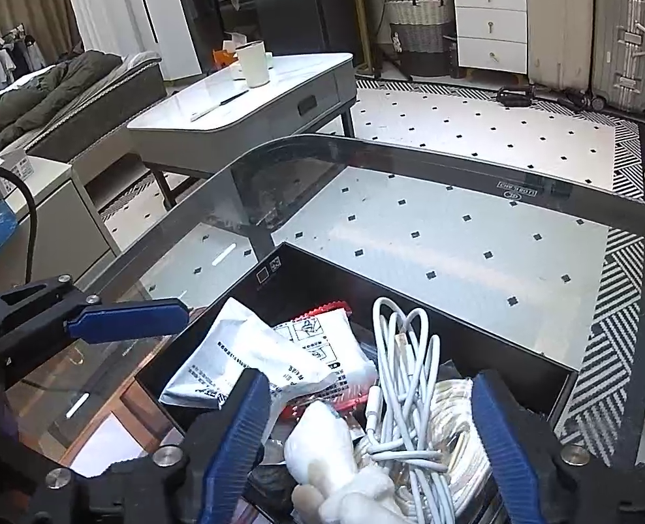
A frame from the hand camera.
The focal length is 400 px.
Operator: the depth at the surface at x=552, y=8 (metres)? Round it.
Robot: Around 1.2 m.
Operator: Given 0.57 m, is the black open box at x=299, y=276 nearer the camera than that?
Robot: Yep.
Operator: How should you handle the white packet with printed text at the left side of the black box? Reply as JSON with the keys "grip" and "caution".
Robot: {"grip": "pinch a raised edge gently and lift straight up", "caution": "avoid squeezing hard enough to tear or puncture it"}
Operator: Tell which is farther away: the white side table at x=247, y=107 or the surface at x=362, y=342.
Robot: The white side table at x=247, y=107.
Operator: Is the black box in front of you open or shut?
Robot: Open
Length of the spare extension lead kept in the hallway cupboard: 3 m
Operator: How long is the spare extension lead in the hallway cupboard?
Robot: 3 m
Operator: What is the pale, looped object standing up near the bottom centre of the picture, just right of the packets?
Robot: It is a bundled white cable.
